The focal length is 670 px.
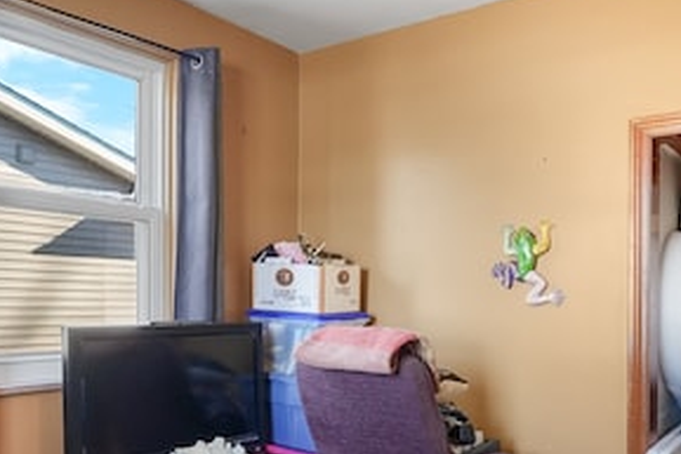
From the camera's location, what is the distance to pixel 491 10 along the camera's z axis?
280 cm

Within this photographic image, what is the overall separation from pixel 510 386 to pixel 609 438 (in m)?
0.43

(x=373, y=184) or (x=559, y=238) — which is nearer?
(x=559, y=238)

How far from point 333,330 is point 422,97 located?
4.31ft

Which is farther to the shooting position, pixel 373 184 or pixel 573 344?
pixel 373 184

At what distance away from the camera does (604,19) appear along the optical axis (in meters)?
2.49

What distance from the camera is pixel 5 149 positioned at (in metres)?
2.38

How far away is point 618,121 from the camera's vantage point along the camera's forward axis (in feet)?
7.91

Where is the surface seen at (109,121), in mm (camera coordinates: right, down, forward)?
(-859, -380, 2725)

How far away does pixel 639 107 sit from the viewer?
93.0 inches

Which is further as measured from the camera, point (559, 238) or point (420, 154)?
point (420, 154)

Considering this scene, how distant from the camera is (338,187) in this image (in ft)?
10.6

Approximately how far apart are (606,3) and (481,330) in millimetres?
1296

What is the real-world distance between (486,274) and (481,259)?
6 centimetres

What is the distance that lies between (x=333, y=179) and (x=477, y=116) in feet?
2.56

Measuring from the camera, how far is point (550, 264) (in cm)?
251

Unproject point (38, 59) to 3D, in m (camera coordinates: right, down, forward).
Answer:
(-1.02, -0.55, 2.52)

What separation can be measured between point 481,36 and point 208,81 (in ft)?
3.61

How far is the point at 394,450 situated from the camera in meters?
1.94

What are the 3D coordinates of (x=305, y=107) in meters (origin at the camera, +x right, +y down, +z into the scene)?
(-0.15, -0.56, 3.40)

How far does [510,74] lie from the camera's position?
8.88 feet
